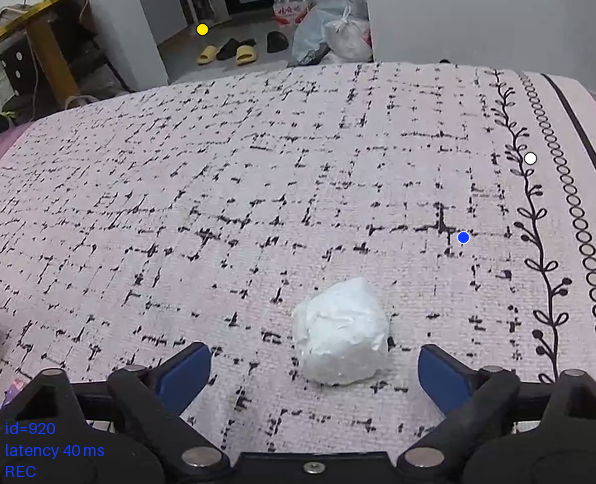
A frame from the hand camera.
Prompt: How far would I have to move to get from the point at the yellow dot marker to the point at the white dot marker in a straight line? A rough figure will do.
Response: 3163 millimeters

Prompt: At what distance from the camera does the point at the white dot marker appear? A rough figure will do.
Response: 239 millimeters

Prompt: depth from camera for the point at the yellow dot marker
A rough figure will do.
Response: 2722 millimeters

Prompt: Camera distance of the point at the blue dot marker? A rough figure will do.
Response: 208 millimeters

